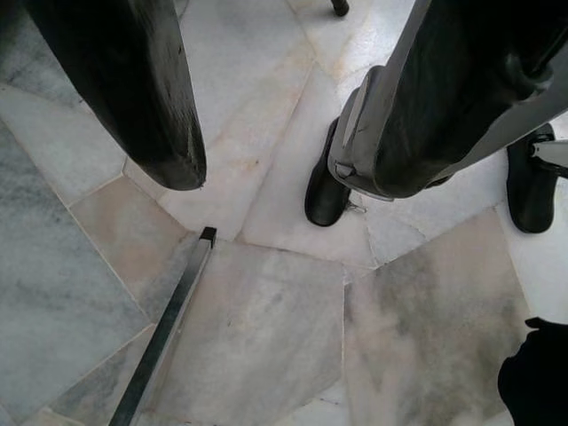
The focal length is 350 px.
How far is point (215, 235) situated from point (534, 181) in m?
0.54

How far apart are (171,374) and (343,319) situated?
12.17 inches

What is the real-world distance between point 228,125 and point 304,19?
23.1 centimetres

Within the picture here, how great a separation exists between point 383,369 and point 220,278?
1.059 feet

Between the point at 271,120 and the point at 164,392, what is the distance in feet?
1.65

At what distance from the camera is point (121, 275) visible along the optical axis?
24.24 inches

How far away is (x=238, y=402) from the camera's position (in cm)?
61.0

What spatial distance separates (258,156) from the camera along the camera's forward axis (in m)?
0.62

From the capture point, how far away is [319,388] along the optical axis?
611 millimetres

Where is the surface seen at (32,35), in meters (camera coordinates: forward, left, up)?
(0.630, 0.447, 0.327)

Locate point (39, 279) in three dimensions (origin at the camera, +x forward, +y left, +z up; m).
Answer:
(0.616, 0.425, -0.103)

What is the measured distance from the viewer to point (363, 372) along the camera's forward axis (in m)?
0.61

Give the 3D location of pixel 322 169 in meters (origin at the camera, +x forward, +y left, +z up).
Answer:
(0.586, -0.064, 0.082)

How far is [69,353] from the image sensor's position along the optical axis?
0.61m

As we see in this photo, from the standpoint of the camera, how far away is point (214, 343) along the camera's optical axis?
0.61 meters

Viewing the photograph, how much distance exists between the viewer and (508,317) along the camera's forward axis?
2.003ft

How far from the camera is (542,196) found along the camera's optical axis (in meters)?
0.58

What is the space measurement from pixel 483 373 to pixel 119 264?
0.66m
